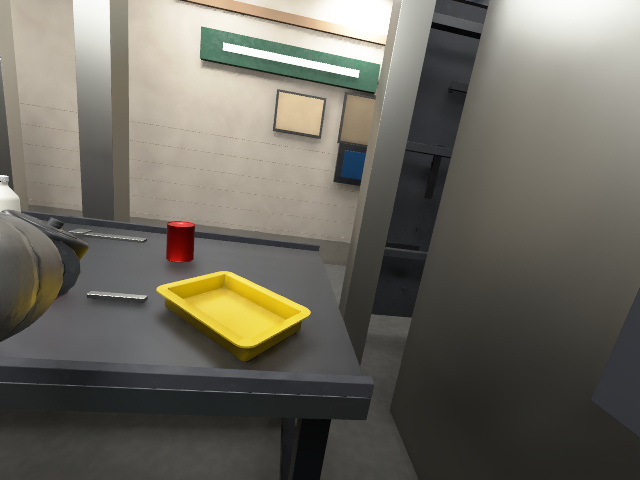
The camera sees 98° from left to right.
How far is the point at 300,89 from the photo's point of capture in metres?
3.45

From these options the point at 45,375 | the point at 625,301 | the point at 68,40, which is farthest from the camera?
the point at 68,40

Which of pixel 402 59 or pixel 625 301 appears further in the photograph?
pixel 402 59

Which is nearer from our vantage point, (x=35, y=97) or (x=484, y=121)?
(x=484, y=121)

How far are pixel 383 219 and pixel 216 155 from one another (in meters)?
2.77

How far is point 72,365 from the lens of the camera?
43.6 cm

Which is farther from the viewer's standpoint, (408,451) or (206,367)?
(408,451)

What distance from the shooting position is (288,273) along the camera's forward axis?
41.04 inches

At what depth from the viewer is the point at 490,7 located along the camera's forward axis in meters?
1.12

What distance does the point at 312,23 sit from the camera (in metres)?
3.26

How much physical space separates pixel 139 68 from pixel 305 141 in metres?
2.05

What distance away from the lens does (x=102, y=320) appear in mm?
605

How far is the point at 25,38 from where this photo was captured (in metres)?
3.04

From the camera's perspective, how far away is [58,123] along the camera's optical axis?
326.7cm

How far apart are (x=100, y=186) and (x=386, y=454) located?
1989 millimetres

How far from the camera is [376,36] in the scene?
336.0 cm

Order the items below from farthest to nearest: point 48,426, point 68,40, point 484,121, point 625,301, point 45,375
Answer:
1. point 68,40
2. point 48,426
3. point 484,121
4. point 625,301
5. point 45,375

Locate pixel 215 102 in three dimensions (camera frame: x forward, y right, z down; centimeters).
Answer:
(338.6, -126.3, -166.2)

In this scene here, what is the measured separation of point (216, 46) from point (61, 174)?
2421 millimetres

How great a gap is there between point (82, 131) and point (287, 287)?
4.661 ft

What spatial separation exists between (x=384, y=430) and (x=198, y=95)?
3.76 metres

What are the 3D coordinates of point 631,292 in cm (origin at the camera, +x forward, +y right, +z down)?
(56.9, 63.3, 10.7)

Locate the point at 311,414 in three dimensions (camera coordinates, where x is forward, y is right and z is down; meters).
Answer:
(0.497, -0.015, 0.309)
